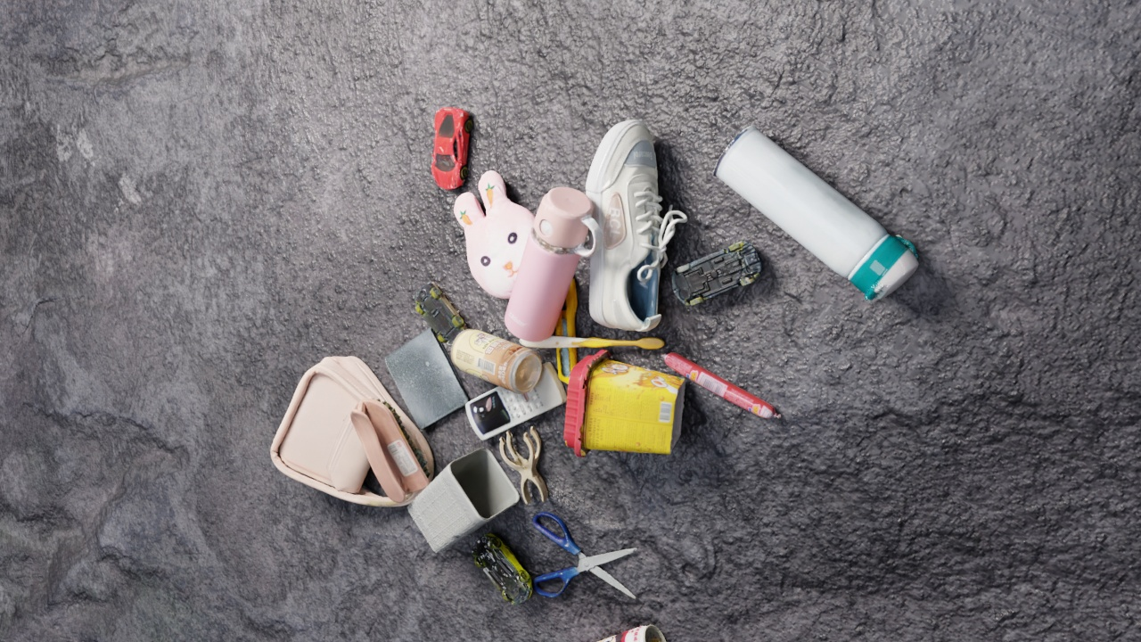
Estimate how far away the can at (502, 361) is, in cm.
105.4
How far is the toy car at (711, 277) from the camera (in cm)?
92.6
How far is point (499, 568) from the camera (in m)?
1.10
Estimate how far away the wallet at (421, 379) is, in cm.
115.1
